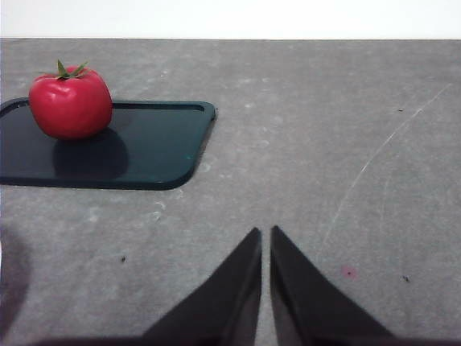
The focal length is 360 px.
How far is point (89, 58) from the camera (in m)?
0.61
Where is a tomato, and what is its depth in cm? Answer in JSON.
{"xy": [70, 104], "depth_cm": 34.9}
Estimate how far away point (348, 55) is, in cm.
60.2
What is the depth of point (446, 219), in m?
0.29
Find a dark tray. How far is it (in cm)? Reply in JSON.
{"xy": [150, 145], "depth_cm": 37.9}
